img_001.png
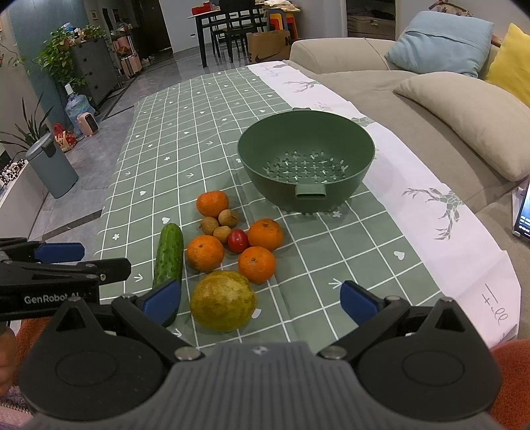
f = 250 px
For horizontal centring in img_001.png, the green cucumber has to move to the right.
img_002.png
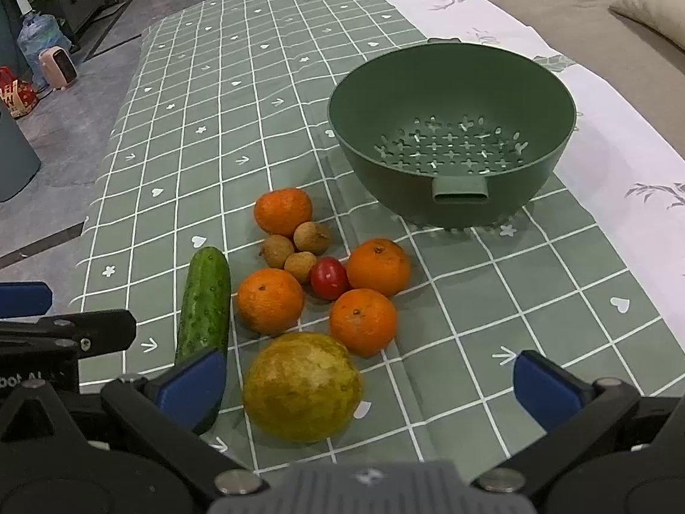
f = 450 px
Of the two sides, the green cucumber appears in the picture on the left.
